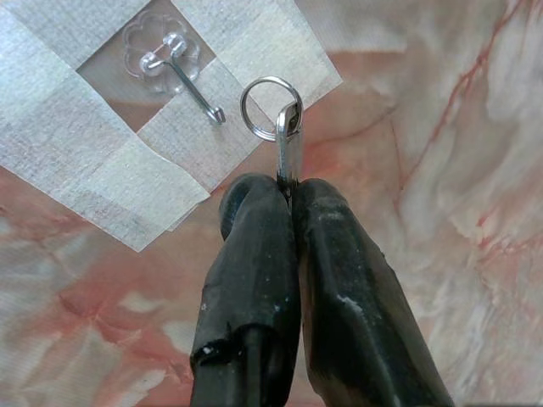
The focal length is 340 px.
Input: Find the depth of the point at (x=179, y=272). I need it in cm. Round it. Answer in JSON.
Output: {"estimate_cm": 15}
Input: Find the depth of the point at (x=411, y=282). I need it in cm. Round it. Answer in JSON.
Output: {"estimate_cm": 23}
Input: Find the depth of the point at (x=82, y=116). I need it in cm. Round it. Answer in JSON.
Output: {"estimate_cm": 11}
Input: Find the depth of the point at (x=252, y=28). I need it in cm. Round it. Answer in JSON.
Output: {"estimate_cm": 13}
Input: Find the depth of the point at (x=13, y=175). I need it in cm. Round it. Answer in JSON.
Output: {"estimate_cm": 11}
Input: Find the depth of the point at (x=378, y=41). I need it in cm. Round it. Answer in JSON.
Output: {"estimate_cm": 15}
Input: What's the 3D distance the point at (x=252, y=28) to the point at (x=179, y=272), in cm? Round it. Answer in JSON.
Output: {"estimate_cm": 10}
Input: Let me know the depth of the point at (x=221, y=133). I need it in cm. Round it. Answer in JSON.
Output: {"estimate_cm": 14}
